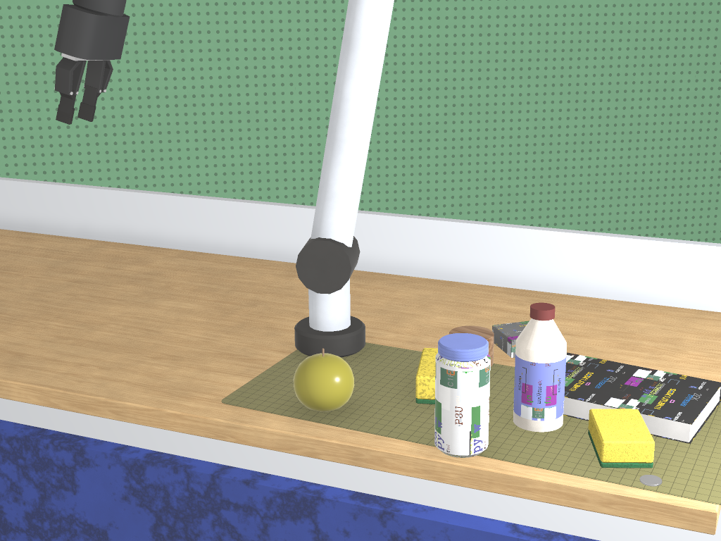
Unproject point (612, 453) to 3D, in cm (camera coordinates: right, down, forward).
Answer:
(28.7, 20.8, 121.5)

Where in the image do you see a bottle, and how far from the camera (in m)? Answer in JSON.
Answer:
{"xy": [540, 372], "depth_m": 1.291}

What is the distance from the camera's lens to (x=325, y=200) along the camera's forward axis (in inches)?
59.47

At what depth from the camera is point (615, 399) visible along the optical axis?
134.0cm

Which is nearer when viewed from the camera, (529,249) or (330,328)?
(330,328)

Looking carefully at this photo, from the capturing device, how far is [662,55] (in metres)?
3.869

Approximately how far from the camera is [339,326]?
1565mm

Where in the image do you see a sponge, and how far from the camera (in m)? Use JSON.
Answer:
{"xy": [621, 438], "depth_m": 1.219}

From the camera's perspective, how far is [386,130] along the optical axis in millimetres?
3788

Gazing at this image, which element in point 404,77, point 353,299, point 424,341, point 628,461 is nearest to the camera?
point 628,461

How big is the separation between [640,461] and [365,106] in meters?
0.597

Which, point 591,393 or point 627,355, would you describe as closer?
point 591,393

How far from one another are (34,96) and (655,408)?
109.49 inches

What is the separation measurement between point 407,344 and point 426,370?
8.12 inches

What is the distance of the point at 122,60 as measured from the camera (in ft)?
11.739

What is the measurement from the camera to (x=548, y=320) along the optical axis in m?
1.292

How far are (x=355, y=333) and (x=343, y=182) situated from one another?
0.225m

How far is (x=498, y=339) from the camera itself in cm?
159.1

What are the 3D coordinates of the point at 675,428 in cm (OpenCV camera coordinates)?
(37.9, 19.0, 128.5)
